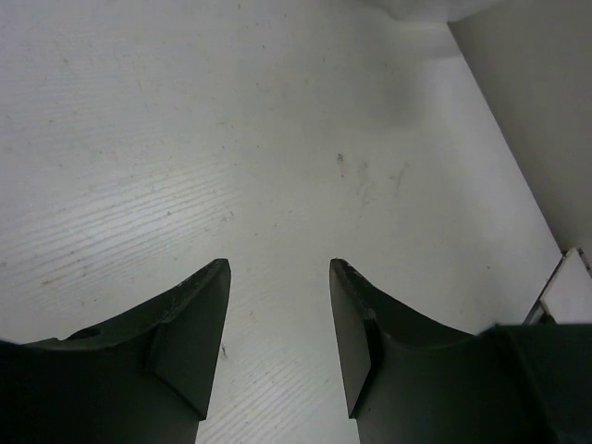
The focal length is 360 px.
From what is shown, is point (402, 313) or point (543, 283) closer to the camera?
point (402, 313)

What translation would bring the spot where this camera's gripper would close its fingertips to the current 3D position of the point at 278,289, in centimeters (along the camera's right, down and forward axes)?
(-0.3, 2.8, 10.9)

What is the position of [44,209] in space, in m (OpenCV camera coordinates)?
(-0.130, -0.009, 0.190)

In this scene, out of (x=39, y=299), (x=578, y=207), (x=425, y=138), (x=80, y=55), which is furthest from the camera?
(x=578, y=207)

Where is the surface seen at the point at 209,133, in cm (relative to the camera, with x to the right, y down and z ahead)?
(-5.8, -6.8, 26.1)

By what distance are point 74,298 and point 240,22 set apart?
0.844 ft

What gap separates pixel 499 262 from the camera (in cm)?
45.0

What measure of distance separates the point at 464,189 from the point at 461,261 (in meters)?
0.103

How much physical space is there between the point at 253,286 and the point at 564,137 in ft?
1.901

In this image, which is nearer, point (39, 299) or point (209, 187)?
point (39, 299)

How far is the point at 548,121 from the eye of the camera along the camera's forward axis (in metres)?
0.565

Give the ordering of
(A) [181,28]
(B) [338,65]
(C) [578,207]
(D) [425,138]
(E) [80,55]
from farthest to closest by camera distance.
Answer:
1. (C) [578,207]
2. (D) [425,138]
3. (B) [338,65]
4. (A) [181,28]
5. (E) [80,55]

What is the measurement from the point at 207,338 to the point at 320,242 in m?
0.182

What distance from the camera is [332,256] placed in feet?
0.968

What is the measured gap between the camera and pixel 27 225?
184 millimetres

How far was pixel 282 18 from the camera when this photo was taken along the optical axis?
1.126 feet

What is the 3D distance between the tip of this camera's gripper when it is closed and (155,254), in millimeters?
101

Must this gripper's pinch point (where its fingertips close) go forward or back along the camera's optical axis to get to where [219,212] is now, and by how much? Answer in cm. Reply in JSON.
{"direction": "forward", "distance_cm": 9.9}

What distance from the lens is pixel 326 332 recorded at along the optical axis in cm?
27.1

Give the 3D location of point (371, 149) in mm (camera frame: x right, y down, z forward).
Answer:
(83, -79, 364)

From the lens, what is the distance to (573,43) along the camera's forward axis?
1.691ft

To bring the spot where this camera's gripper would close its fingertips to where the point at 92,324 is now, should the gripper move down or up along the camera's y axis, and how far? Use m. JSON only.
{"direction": "down", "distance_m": 0.034}

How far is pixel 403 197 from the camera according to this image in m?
0.373

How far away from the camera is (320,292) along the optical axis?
278mm

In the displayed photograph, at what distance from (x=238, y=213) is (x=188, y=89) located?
0.322ft

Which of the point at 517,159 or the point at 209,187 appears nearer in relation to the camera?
the point at 209,187

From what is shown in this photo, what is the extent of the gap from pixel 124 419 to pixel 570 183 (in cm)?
70.8
